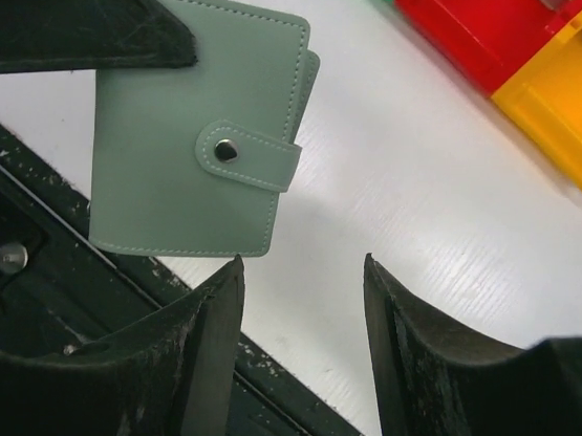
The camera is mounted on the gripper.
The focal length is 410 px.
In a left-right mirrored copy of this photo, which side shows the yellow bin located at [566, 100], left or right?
left
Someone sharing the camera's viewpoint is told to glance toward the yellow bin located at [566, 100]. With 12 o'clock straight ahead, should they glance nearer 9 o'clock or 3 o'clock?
3 o'clock
